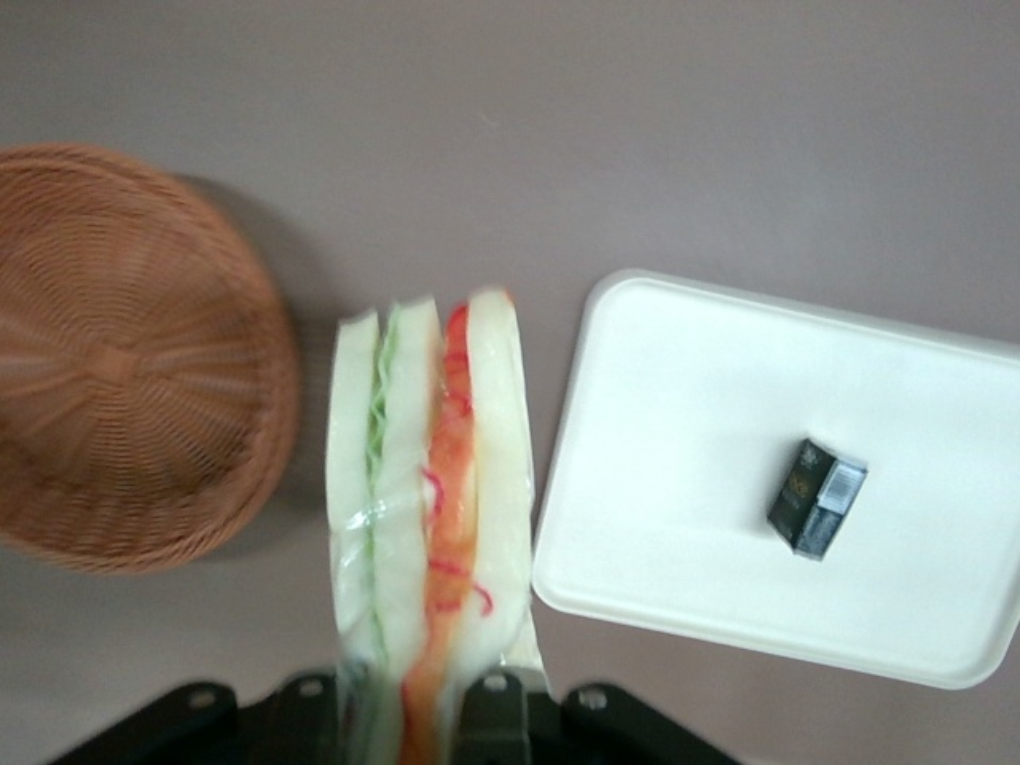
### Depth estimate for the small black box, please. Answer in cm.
41.7 cm

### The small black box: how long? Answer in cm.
7.2 cm

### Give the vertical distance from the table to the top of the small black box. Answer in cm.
5.7 cm

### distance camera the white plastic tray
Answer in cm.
45.8 cm

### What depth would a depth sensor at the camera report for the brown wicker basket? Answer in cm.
45.4 cm

